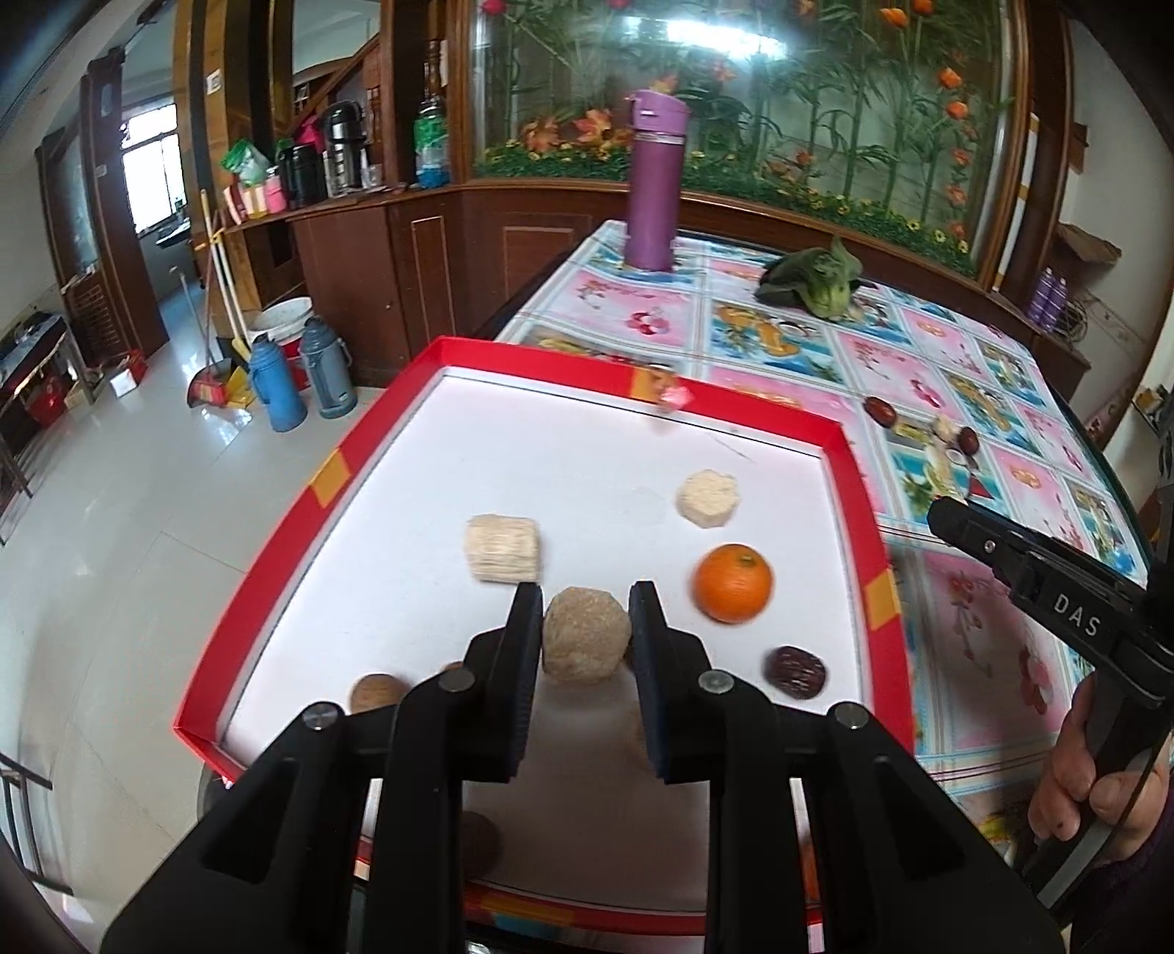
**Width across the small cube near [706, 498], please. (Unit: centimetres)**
2.7 centimetres

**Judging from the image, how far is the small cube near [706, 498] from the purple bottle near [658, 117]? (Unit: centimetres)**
42.3 centimetres

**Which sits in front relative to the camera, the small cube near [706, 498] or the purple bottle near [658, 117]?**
the small cube

